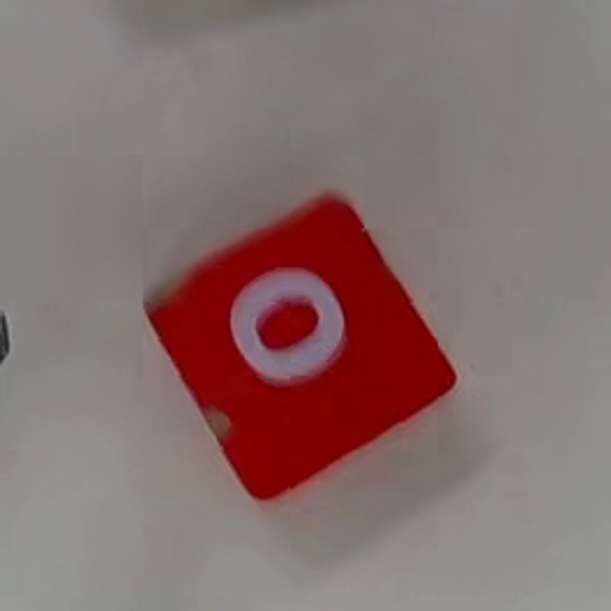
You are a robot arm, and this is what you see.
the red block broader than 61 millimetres no
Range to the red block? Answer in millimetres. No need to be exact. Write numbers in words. one hundred twenty-eight millimetres
